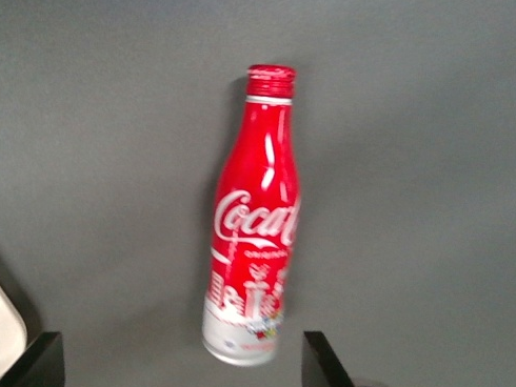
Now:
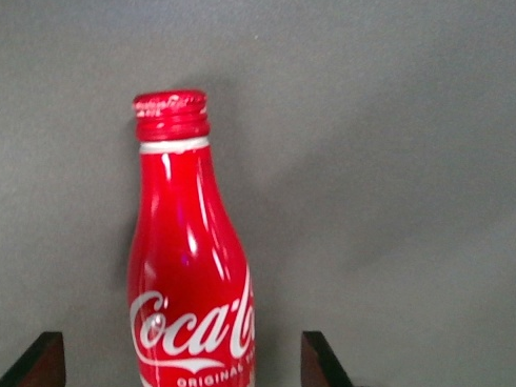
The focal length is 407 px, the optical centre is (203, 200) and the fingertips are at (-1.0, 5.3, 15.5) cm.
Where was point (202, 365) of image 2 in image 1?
[264, 244]
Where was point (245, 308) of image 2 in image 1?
[296, 216]
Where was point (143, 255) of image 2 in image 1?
[238, 166]
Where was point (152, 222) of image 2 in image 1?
[247, 147]
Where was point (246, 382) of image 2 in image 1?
[285, 265]
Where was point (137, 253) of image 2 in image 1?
[232, 165]
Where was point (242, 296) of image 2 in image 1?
[296, 206]
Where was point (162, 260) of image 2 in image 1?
[252, 171]
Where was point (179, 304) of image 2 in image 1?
[258, 201]
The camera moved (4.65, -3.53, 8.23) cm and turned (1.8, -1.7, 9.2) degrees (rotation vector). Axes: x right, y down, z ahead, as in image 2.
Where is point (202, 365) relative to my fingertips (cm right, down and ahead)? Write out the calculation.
Same point in image 1: (264, 244)
Lens distortion: small
With the camera's turn undone = (264, 244) rotated by (-1.8, 1.7, -9.2) degrees = (284, 246)
Parallax in y = 246 - 365 = -119 px
Pixels from centre = 246 - 200 = 46 px
Depth = (focal length × move down - pixels from centre × move ahead) / parallax = (407 × (-3.53) - 46 × 8.23) / (-119) = (-1436.71 - 378.58) / (-119) = -1815.29 / (-119) = 15.3 cm
Right of the camera = (x - centre x) × depth / focal length = (202 - 203) × 15.3 / 407 = 0.0 cm
Down from the camera = (y - centre y) × depth / focal length = (365 - 200) × 15.3 / 407 = 6.2 cm
From the fingertips = (right, down, depth) - fingertips = (0.0, 6.2, 15.3) - (-1.0, 5.3, 15.5) = (1.0, 0.9, -0.2) cm
Would the fingertips close on that exact spot? yes
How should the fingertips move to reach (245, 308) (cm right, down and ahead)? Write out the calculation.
Same point in image 1: (296, 216)
Lens distortion: small
With the camera's turn undone = (296, 216) rotated by (-1.8, 1.7, -9.2) degrees = (311, 213)
Parallax in y = 213 - 308 = -95 px
Pixels from centre = 213 - 200 = 13 px
Depth = (focal length × move down - pixels from centre × move ahead) / parallax = (407 × (-3.53) - 13 × 8.23) / (-95) = (-1436.71 - 106.99) / (-95) = -1543.7 / (-95) = 16.2 cm
Right of the camera = (x - centre x) × depth / focal length = (245 - 203) × 16.2 / 407 = 1.7 cm
Down from the camera = (y - centre y) × depth / focal length = (308 - 200) × 16.2 / 407 = 4.3 cm
From the fingertips = (right, down, depth) - fingertips = (1.7, 4.3, 16.2) - (-1.0, 5.3, 15.5) = (2.7, -1.0, 0.7) cm
Would the fingertips close on that exact spot? maybe
